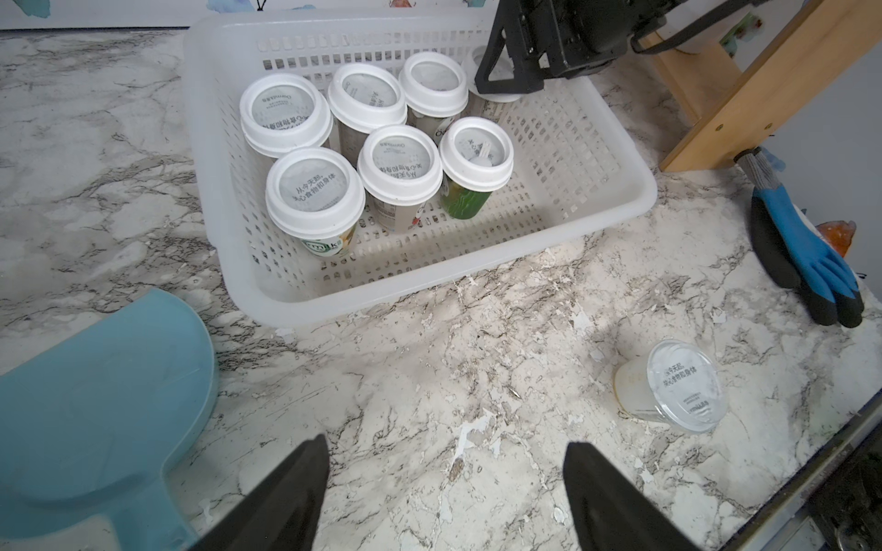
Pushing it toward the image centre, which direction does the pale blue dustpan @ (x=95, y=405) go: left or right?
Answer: Right.
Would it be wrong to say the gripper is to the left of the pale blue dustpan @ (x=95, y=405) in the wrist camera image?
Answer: Yes.
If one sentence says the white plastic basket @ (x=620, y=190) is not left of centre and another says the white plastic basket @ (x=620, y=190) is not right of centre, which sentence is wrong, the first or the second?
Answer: The second.
